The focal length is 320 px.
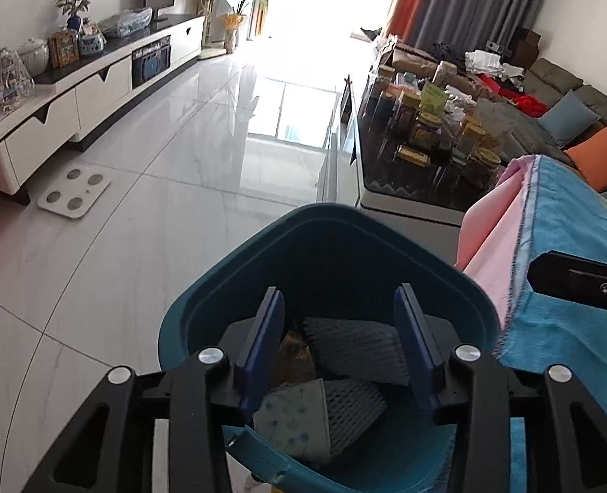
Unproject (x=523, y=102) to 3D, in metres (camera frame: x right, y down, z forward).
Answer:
(1.669, -1.077, 1.840)

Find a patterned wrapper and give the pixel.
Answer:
(292, 417)

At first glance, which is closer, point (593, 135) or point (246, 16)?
point (593, 135)

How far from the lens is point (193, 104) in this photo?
176.1 centimetres

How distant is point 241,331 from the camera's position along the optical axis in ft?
0.313

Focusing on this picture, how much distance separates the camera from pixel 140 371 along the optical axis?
0.735 metres

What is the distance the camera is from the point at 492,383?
0.062 metres

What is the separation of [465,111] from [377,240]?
0.978m

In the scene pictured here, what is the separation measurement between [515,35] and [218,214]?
362.9 cm

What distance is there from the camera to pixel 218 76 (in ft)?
7.055

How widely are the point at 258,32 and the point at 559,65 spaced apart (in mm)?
3186

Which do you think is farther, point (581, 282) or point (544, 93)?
point (544, 93)

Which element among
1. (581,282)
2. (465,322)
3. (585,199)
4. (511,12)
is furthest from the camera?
(511,12)

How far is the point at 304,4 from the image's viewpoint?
116.10 inches

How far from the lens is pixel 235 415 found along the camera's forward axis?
0.225 ft

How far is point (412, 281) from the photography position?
0.259 meters

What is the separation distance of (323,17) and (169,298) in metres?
3.605

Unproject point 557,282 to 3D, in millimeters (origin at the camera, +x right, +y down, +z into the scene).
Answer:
(114, 20, 111)
